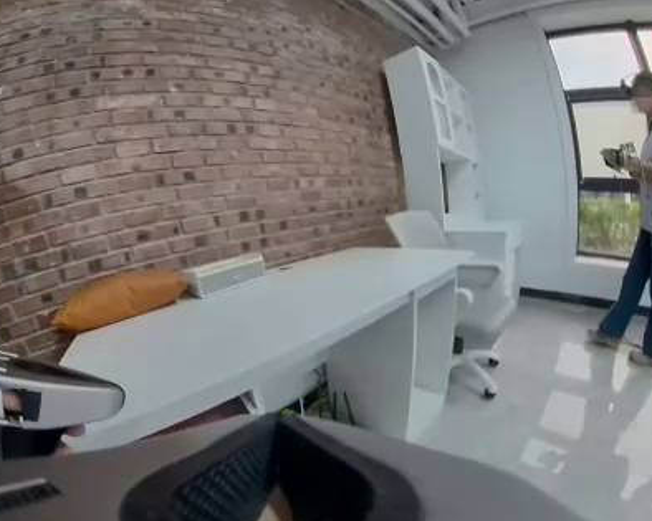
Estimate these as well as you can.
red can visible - no
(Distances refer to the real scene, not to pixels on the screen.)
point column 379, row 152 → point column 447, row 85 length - 0.884 meters
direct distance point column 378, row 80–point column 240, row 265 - 1.589 meters
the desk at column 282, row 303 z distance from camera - 0.556 meters
